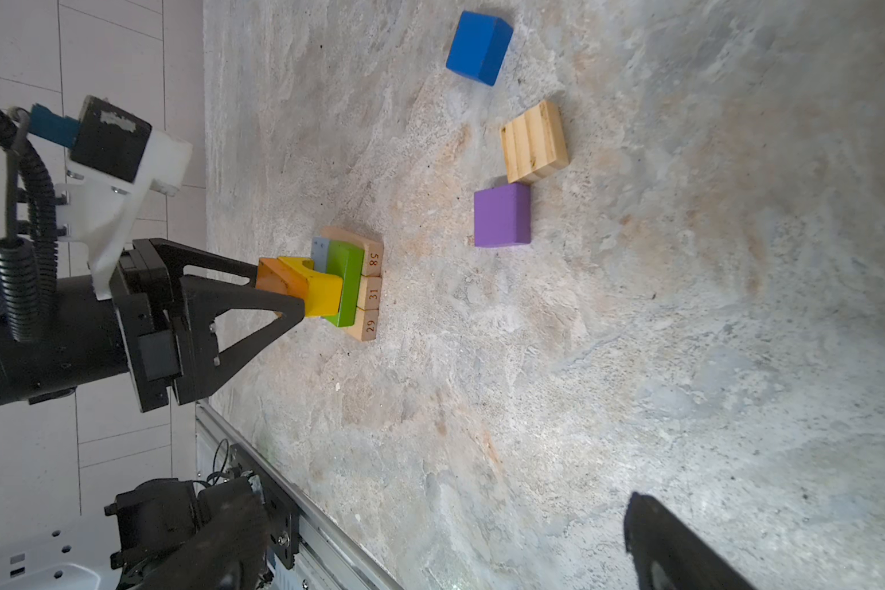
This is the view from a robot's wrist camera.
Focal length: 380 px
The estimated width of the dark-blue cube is 3.2 cm.
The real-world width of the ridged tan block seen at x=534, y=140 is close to 3.2 cm.
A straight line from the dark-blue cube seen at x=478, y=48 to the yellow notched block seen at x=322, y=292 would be 18.4 cm long.
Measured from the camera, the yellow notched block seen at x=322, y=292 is 28.9 cm away.
